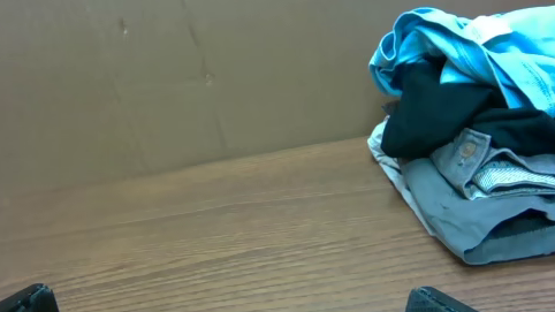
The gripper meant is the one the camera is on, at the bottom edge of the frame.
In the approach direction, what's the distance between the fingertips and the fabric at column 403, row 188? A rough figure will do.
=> about 12 inches
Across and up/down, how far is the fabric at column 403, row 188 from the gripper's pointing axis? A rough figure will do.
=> right 8 inches and down 5 inches
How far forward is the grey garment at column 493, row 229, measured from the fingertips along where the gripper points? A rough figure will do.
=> about 7 inches
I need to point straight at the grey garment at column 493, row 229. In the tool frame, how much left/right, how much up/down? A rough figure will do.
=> right 9 inches and down 4 inches
